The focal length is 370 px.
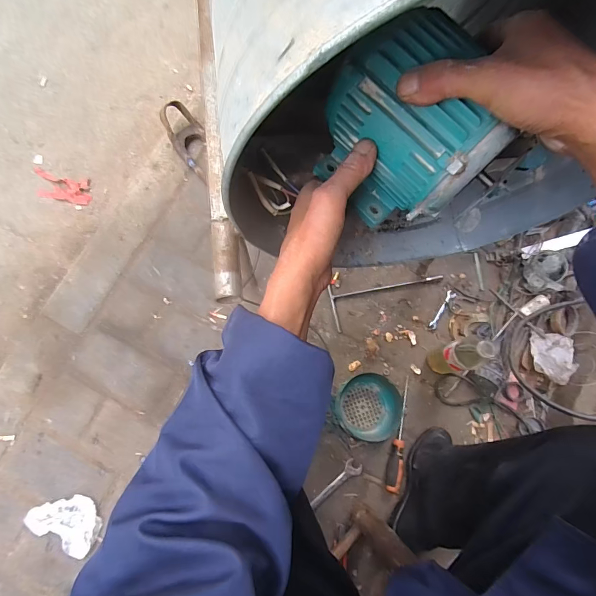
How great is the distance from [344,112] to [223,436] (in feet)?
0.912

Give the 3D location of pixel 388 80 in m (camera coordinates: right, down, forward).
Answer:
(0.069, -0.165, 0.278)

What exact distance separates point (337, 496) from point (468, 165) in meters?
0.766

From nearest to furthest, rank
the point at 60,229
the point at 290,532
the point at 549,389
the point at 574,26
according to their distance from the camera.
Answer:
the point at 290,532
the point at 574,26
the point at 549,389
the point at 60,229

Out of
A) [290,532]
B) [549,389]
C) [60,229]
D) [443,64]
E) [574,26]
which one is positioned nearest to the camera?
[443,64]

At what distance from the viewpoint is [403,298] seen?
94.8 cm

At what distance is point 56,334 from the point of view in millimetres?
895

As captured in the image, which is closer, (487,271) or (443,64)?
(443,64)

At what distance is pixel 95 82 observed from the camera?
1.267 metres

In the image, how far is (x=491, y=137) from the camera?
269 millimetres

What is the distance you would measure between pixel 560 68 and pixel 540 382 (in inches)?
35.06

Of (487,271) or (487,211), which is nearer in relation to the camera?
(487,211)

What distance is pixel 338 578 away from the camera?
0.454m

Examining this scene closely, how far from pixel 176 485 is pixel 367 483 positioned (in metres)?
0.688

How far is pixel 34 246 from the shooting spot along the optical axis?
3.607 ft

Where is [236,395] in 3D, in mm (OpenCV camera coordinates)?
(-47, 75, 280)

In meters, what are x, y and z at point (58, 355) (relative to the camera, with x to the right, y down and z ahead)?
(-0.577, 0.138, 0.884)

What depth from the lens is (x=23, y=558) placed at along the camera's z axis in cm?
80.3

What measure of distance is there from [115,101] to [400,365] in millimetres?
1256

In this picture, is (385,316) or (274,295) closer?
(274,295)

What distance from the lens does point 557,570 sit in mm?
348

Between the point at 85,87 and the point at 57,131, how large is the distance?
0.617 ft

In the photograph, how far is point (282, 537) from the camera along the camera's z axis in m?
0.273
